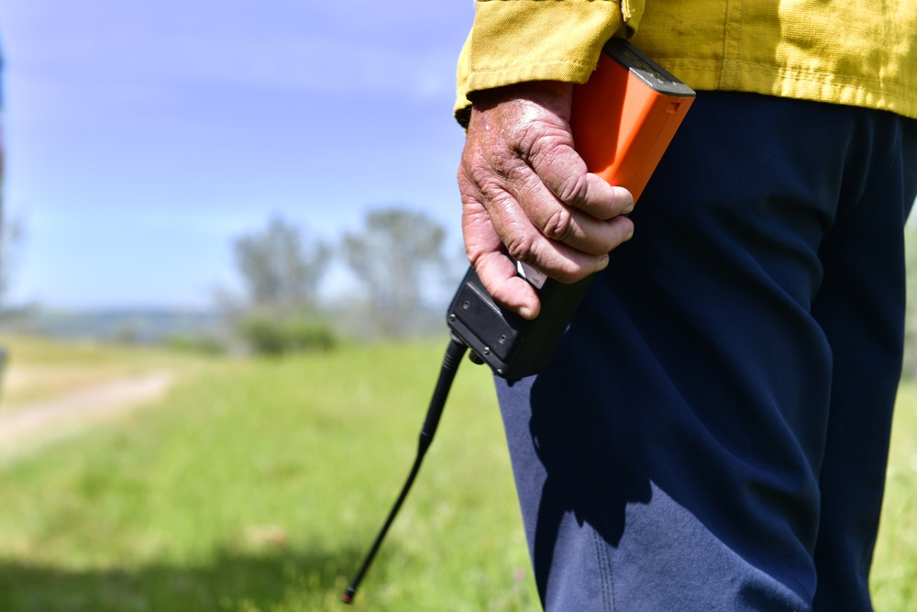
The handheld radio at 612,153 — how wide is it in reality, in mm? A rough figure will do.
The width of the handheld radio at 612,153 is 62 mm.

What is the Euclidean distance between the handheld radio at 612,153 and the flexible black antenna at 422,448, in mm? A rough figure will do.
The handheld radio at 612,153 and the flexible black antenna at 422,448 sit about 244 mm from each other.

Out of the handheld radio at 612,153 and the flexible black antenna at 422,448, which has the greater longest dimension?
By real-world size, the winner out of the handheld radio at 612,153 and the flexible black antenna at 422,448 is the handheld radio.

